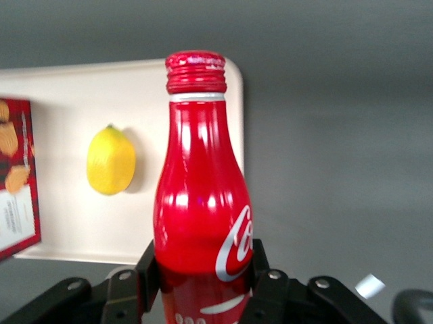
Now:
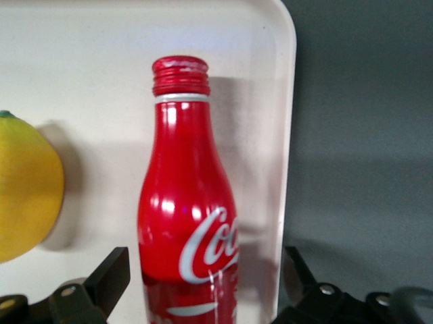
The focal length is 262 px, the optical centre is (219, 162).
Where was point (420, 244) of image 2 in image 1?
[315, 179]
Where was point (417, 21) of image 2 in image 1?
[304, 66]
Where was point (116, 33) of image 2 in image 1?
[155, 80]
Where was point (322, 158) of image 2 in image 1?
[262, 137]
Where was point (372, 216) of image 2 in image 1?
[290, 166]
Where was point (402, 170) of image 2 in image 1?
[304, 141]
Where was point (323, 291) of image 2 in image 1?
on the gripper
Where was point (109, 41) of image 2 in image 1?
[151, 84]
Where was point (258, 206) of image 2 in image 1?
hidden
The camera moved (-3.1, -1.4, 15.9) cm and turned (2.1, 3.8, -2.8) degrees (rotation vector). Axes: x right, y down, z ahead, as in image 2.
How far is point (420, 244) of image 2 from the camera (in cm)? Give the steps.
Match in image 1: (315, 179)
Lens distortion: small
With the camera's turn undone = (315, 179) rotated by (-2.1, -3.8, 2.8) degrees = (295, 192)
Shift in x = 295 - 420 = -125 px
Pixels from centre = 295 - 219 = 76 px
Depth = (focal length × move right - pixels from centre × move ahead) / shift = (262 × (-3.1) - 76 × 15.9) / (-125) = (-812.2 - 1208.4) / (-125) = -2020.6 / (-125) = 16.2 cm
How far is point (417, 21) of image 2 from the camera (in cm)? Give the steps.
Match in image 1: (304, 66)
Lens distortion: small
With the camera's turn undone = (304, 66) rotated by (-2.1, -3.8, 2.8) degrees = (288, 82)
Shift in x = 288 - 417 = -129 px
Pixels from centre = 288 - 219 = 69 px
Depth = (focal length × move right - pixels from centre × move ahead) / shift = (262 × (-3.1) - 69 × 15.9) / (-129) = (-812.2 - 1097.1) / (-129) = -1909.3 / (-129) = 14.8 cm
